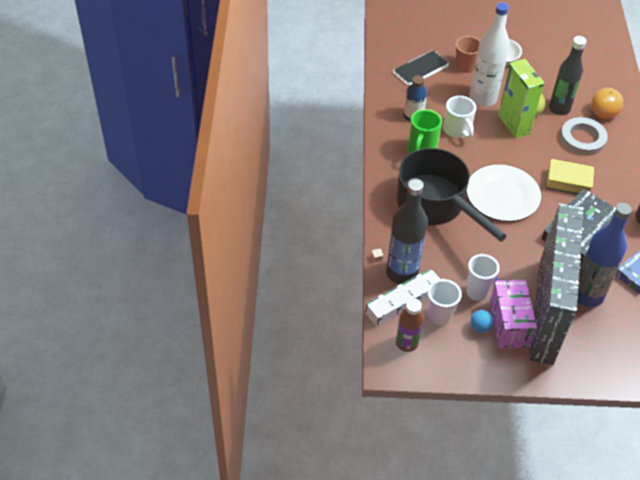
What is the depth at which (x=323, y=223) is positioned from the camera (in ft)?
11.123

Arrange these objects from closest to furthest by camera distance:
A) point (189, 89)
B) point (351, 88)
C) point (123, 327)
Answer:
point (189, 89), point (123, 327), point (351, 88)

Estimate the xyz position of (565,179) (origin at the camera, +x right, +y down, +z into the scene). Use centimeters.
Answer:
(60.5, -14.9, 236.9)

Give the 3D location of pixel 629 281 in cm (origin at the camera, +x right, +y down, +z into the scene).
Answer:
(71.0, 9.5, 220.5)

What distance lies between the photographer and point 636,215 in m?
2.334

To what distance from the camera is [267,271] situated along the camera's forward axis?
325.1 cm

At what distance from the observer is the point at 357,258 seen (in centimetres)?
329.7

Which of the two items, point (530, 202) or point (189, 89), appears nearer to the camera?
point (530, 202)

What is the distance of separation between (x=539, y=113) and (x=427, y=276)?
0.648 m

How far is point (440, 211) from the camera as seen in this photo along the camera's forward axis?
89.57 inches

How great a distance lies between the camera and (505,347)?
209.9cm

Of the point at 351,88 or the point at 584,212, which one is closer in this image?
the point at 584,212

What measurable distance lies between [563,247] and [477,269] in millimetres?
223

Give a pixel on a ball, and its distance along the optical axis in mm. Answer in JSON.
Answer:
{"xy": [481, 321], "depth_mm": 2090}

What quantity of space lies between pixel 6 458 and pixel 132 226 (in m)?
0.920

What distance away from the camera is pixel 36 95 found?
3.758 m

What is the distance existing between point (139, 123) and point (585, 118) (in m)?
1.419

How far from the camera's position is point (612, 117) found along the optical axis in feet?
8.335
